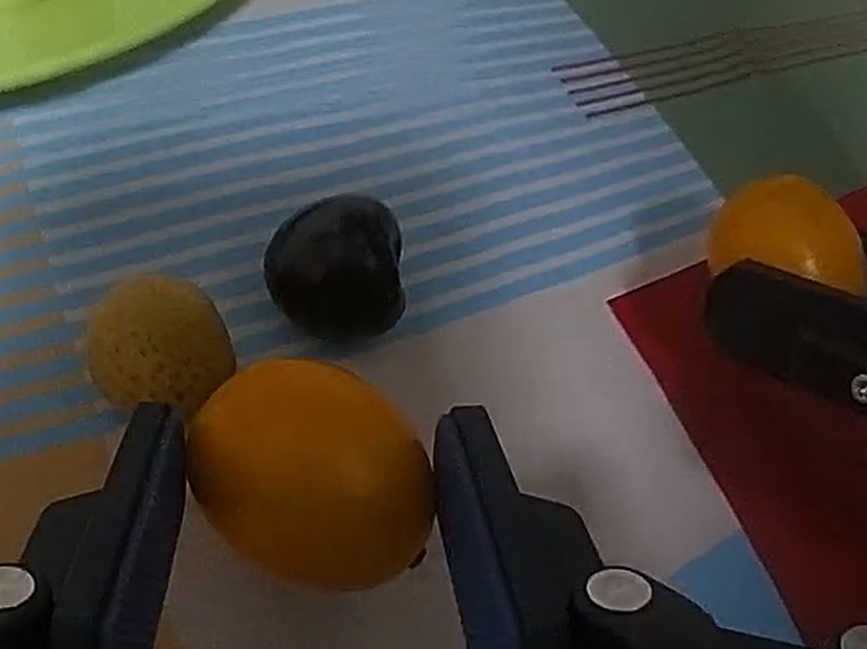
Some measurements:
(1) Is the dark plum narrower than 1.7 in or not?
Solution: Yes.
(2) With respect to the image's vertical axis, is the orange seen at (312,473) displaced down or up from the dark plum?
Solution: down
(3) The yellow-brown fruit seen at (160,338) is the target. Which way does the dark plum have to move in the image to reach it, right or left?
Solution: left
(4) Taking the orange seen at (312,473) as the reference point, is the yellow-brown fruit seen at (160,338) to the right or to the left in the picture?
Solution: left
